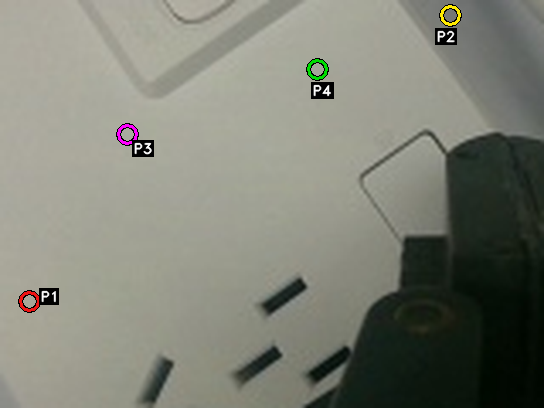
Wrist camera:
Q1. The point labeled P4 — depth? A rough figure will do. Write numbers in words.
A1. twelve centimetres

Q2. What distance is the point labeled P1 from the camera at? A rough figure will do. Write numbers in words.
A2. thirteen centimetres

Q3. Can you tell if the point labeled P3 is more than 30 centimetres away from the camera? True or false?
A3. false

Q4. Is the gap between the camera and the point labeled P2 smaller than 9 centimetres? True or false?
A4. false

